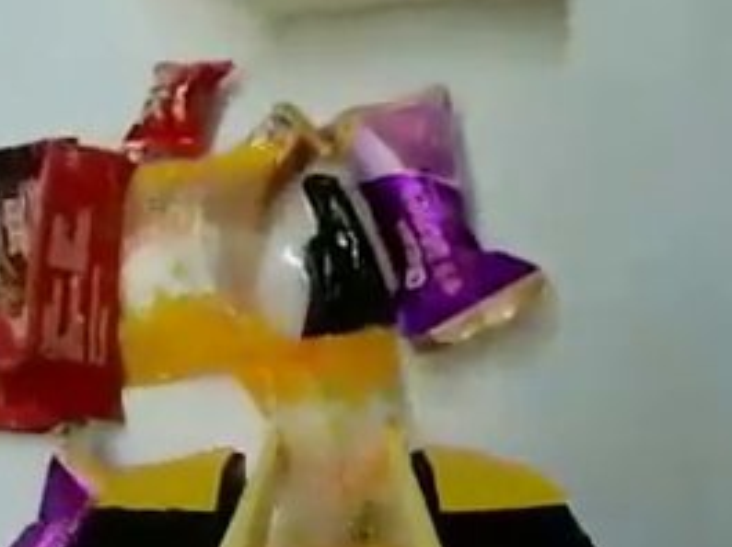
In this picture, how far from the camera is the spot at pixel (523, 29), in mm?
approx. 215 mm
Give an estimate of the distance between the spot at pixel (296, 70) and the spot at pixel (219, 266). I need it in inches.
approx. 4 in
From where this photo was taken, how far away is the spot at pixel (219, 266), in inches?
approx. 6 in
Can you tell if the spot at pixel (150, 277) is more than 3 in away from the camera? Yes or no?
yes
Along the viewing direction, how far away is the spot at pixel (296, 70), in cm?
approx. 20 cm
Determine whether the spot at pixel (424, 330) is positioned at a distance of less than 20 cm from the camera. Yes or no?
yes
